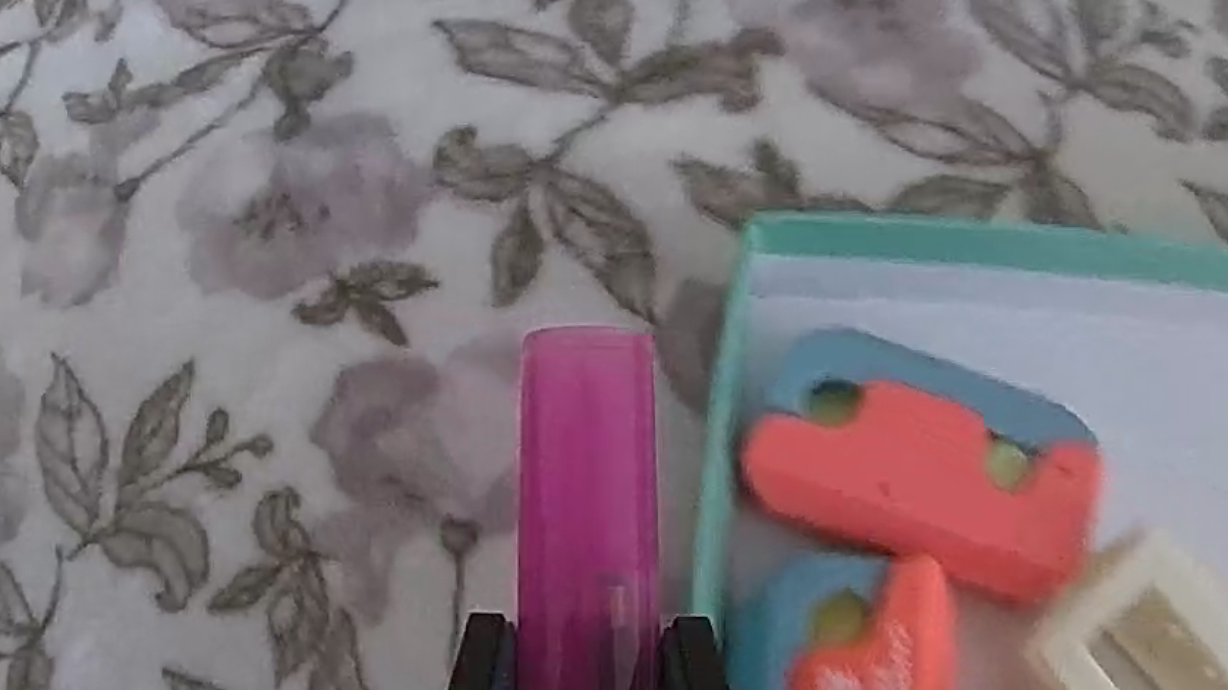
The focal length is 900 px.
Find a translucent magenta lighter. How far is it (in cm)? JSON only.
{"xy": [585, 487], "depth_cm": 12.5}
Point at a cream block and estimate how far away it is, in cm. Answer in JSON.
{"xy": [1164, 677], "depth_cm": 13.5}
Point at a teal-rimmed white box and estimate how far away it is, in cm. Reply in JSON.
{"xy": [1149, 252], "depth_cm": 16.3}
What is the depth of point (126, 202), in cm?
24.6
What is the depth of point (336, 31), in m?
0.254
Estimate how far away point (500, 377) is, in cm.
20.7
